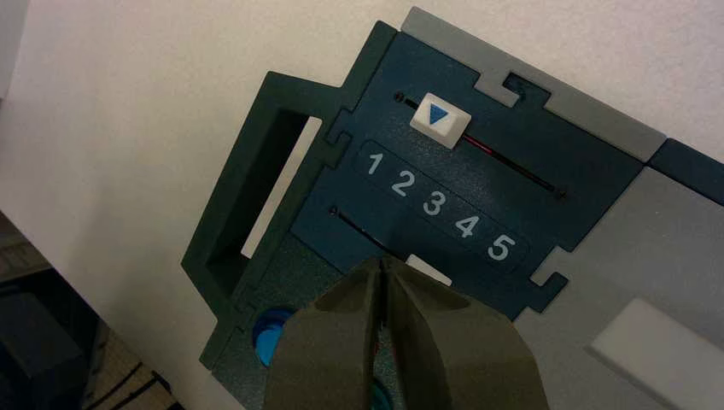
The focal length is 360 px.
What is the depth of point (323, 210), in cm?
16.2
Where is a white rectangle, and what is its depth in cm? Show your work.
Location: (664, 356)
Endpoints: (649, 389), (688, 328)
Size in the image = sqrt((688 - 649)^2 + (389 - 328)^2) = 72 px
Actual size ≈ 2.5 cm
Depth = focal length * actual size / size in the image = 360 * 2.5 / 72 = 12.5 cm
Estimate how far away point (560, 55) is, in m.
0.195
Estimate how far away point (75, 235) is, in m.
0.373
